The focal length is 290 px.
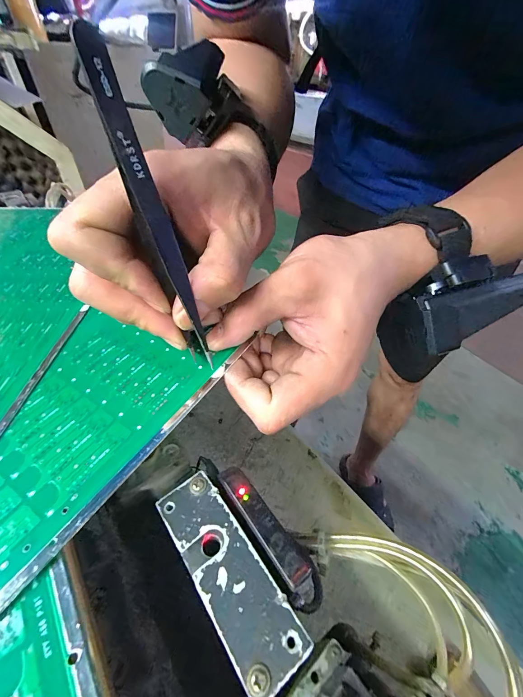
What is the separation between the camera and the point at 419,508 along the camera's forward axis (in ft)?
3.014

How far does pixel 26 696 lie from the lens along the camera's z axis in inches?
3.29

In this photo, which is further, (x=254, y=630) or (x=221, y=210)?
(x=221, y=210)

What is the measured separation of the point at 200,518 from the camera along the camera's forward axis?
0.133m

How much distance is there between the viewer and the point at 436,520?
88.4 cm

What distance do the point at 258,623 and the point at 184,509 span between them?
51 millimetres

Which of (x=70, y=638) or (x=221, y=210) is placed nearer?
(x=70, y=638)

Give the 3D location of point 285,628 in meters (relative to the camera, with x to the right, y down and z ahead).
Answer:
(0.009, 0.103, 0.108)

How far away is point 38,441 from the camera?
0.440 feet

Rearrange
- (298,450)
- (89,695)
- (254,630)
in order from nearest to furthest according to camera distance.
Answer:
1. (89,695)
2. (254,630)
3. (298,450)

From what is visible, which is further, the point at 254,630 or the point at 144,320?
the point at 144,320

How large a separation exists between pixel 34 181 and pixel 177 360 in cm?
95.7

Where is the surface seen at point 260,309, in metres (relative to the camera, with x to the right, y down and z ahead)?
(-0.001, -0.020, 0.155)

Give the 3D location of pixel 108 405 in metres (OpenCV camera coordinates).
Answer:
(-0.076, 0.028, 0.147)

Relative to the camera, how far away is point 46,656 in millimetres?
89

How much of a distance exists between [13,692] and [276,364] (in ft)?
0.515

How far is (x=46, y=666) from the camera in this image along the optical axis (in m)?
0.088

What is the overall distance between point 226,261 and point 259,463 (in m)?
0.246

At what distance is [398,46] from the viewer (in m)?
0.261

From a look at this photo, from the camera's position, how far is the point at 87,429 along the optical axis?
5.44 inches

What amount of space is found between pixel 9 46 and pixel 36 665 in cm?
116.3

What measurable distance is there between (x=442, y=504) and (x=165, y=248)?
1.136 meters

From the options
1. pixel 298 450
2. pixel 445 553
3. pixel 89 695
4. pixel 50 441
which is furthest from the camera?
pixel 445 553
